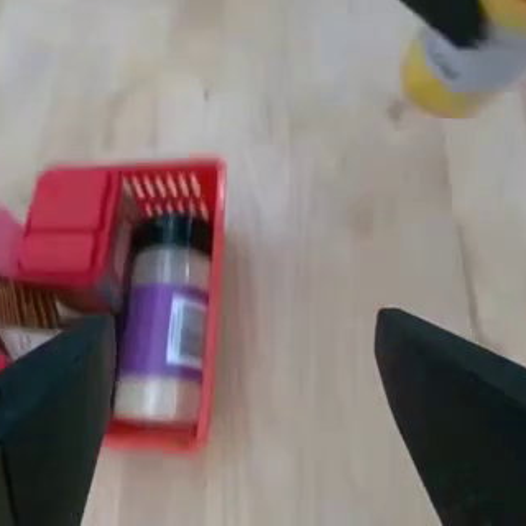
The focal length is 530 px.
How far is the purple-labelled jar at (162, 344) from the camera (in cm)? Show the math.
Real span ~ 11.1 cm
Edge pixels: (155, 421), (174, 214)
Apparent span = sqrt((174 - 155)**2 + (421 - 214)**2) = 208 px
Distance from the camera = focal length * real span / apparent span = 530 * 11.1 / 208 = 28.3 cm
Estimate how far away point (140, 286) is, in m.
0.286
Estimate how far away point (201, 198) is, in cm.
30.8
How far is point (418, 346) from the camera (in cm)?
8.9
